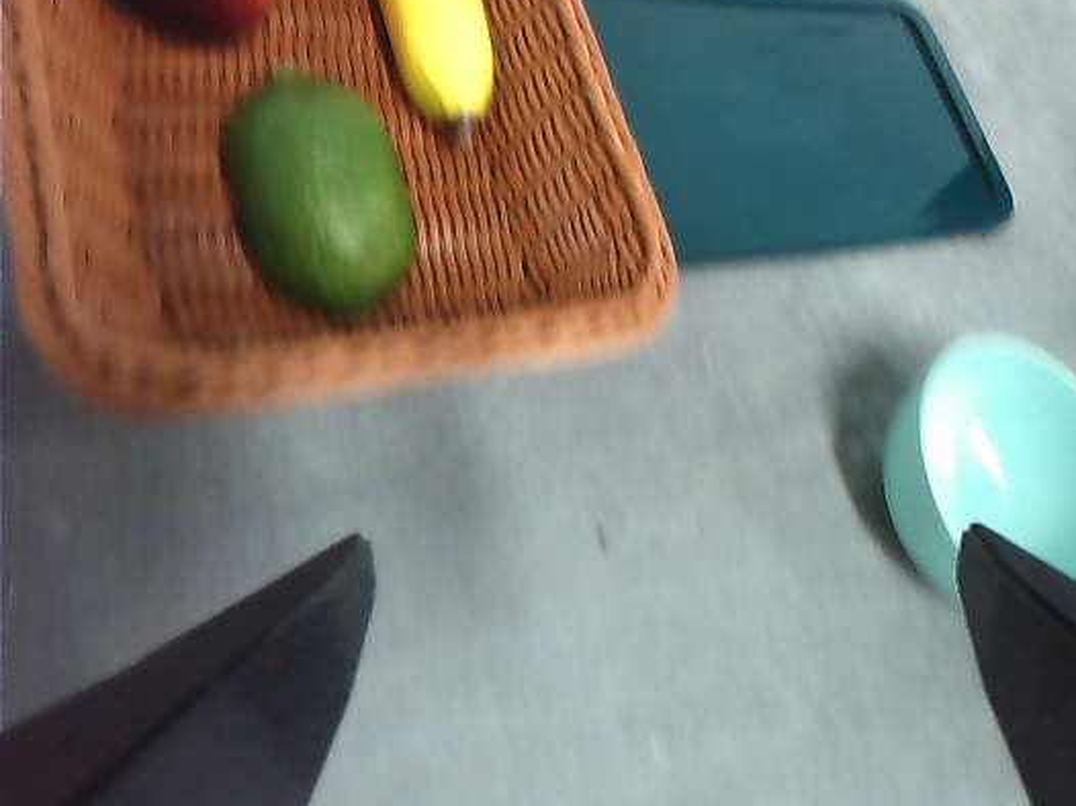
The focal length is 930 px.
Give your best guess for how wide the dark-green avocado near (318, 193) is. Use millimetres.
53 millimetres
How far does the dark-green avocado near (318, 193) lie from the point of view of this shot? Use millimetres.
286 millimetres
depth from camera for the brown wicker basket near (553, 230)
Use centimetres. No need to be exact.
36 centimetres
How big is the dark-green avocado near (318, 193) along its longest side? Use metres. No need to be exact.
0.08 metres
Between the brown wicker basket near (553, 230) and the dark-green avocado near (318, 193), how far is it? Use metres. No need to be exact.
0.10 metres
